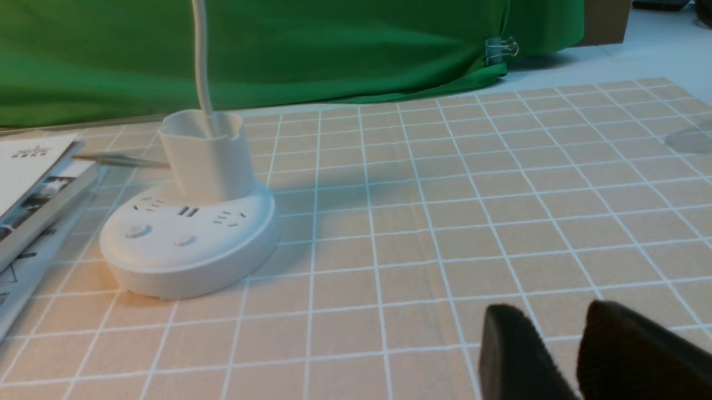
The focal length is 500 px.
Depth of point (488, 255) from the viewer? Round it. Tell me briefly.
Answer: Around 38 cm.
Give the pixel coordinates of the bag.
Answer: I can't see the bag here.
